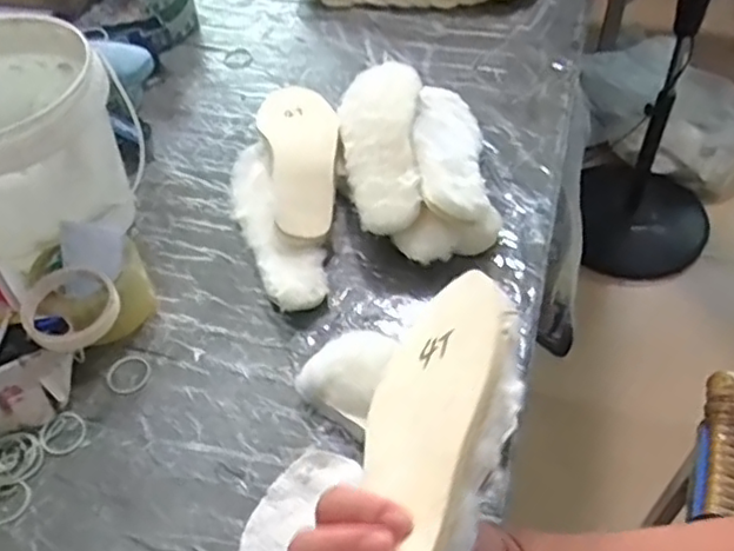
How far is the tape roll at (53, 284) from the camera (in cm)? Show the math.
Opposite edges: (19, 310), (119, 310)
Actual size ≈ 9.3 cm
Size in the image = 119 − 19 = 100 px
Focal length ≈ 720 px
Distance from the camera = focal length × actual size / size in the image = 720 × 9.3 / 100 = 67.0 cm
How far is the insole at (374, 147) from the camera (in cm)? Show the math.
Opposite edges: (385, 61), (384, 235)
Actual size ≈ 19.2 cm
Size in the image = √((385 − 384)² + (235 − 61)²) = 174 px
Distance from the camera = focal length × actual size / size in the image = 720 × 19.2 / 174 = 79.4 cm
